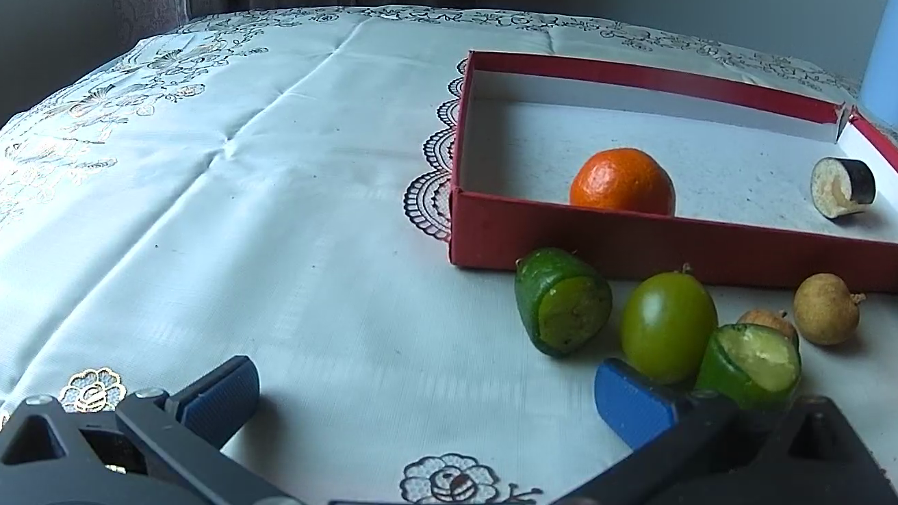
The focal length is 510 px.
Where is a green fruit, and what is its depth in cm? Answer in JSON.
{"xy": [565, 302], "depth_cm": 15.4}
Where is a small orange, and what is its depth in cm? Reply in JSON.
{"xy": [614, 178], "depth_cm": 18.4}
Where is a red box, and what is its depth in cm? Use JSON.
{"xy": [736, 147], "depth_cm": 30.0}
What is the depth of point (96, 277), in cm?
19.0
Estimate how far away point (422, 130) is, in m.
0.308
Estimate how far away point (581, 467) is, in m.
0.130
